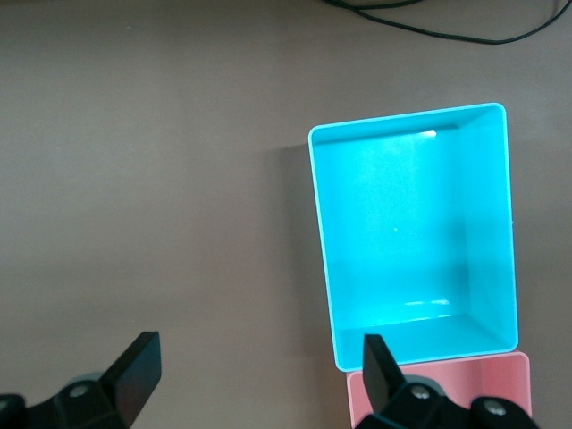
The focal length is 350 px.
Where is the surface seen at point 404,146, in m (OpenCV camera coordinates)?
(0.175, -0.105, 0.519)

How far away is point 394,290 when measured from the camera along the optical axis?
1.776ft

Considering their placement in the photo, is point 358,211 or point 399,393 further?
point 358,211

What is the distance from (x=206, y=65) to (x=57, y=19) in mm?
228

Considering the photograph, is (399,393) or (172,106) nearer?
(399,393)

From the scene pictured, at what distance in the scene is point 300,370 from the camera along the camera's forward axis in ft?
1.82

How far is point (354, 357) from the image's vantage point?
474 millimetres

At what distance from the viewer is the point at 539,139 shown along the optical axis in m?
0.52

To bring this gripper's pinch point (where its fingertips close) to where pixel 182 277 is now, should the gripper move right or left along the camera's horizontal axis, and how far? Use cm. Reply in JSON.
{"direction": "left", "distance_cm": 15.4}

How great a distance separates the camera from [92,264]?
539 millimetres

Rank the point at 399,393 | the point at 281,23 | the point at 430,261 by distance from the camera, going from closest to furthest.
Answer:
the point at 399,393, the point at 281,23, the point at 430,261

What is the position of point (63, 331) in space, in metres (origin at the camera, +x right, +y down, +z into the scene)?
(-0.360, 0.185, 0.550)

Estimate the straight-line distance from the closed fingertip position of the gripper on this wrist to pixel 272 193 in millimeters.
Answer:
376

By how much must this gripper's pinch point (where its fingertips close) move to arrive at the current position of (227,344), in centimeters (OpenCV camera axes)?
(-8.6, 14.6, 38.8)

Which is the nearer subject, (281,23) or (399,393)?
(399,393)

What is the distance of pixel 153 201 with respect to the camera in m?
0.53

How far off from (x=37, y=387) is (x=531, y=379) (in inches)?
31.65

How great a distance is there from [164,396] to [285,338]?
0.731 feet

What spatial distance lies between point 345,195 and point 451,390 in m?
0.36

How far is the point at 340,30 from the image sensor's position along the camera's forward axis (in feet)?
1.65

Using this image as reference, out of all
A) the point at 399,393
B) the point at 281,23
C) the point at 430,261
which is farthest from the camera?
the point at 430,261

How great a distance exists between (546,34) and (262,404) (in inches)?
28.10

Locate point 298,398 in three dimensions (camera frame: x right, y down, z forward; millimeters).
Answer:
(16, 297, 561)

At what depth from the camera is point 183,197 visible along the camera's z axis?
0.53 meters

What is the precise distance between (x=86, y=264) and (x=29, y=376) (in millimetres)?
213

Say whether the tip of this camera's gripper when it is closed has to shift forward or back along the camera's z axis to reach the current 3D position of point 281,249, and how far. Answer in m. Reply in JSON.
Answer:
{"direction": "forward", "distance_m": 0.372}

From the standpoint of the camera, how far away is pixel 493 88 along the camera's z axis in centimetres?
51.0
